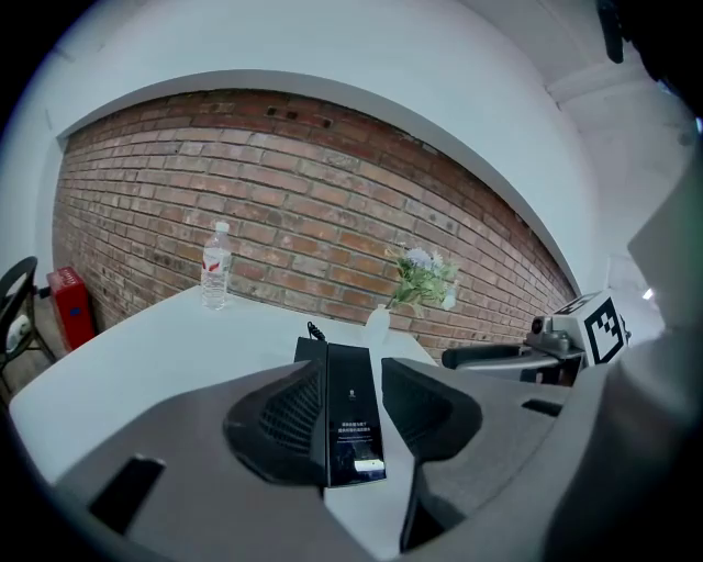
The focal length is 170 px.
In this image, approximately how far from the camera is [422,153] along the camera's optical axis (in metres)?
0.488

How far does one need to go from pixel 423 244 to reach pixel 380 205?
0.674ft

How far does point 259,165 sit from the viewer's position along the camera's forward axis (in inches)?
16.49

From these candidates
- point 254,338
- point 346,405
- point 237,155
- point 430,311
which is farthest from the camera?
point 430,311

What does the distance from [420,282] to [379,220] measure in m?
0.260

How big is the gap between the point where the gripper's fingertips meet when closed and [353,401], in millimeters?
137

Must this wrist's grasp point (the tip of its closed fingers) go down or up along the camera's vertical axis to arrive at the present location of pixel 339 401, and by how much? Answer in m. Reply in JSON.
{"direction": "down", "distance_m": 0.104}

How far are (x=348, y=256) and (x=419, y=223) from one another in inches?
10.83

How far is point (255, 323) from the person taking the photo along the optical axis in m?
0.396

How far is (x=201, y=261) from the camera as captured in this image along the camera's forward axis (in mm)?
448

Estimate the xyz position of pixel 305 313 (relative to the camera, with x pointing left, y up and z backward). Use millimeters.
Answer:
(157, -115, -545)

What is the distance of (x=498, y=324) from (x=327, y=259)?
986 millimetres

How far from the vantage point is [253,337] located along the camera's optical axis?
0.341 m

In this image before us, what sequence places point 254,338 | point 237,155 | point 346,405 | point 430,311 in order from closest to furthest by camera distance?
1. point 346,405
2. point 254,338
3. point 237,155
4. point 430,311

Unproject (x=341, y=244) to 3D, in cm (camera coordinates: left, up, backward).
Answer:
(3.6, 11.2, -51.6)

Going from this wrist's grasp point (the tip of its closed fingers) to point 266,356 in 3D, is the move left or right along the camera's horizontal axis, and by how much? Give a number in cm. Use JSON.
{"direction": "left", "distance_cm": 18.5}

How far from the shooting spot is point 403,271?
16.03 inches

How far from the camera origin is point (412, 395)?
6.7cm

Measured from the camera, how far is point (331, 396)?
0.614ft

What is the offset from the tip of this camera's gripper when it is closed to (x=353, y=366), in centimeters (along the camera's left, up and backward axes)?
(0.7, -7.7, -12.4)

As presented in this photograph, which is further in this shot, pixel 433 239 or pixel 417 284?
pixel 433 239

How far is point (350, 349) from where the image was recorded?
0.255 meters

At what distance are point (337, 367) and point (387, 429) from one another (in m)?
0.144

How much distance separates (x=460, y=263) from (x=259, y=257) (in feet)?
2.450

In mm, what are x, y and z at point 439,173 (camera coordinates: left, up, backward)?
(-325, 393, -515)

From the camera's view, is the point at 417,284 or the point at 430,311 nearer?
the point at 417,284

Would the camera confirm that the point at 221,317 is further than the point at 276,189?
No
